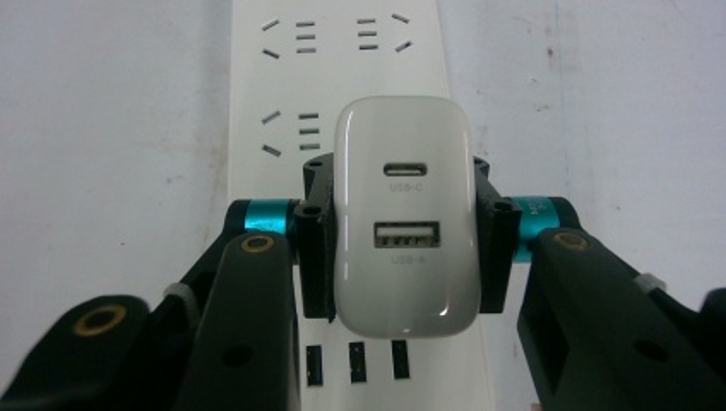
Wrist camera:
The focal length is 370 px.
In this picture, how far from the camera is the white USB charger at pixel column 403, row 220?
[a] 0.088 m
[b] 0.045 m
[a] 0.088 m
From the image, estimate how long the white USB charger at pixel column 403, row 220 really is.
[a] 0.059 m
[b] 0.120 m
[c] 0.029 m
[a] 0.059 m
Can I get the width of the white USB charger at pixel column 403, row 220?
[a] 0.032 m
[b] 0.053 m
[a] 0.032 m
